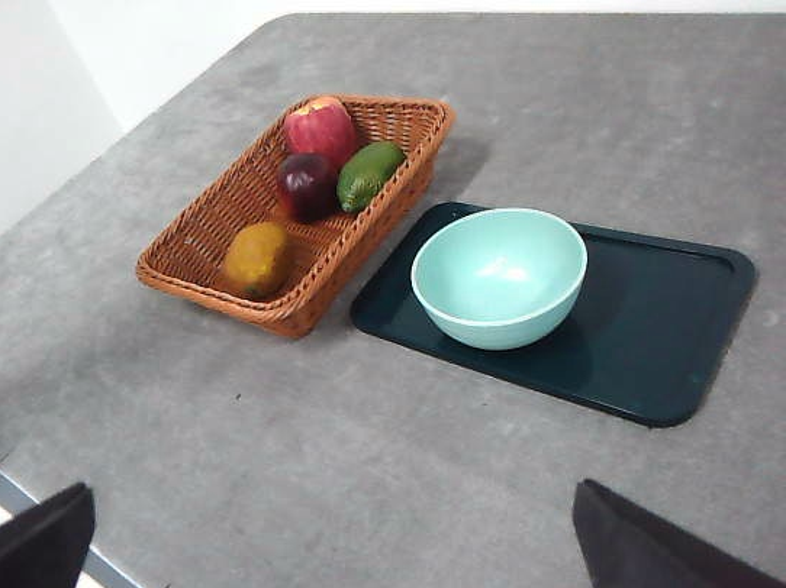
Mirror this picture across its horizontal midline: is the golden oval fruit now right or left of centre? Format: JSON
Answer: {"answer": "left"}
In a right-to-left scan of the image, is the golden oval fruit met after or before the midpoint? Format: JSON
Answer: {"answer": "after"}
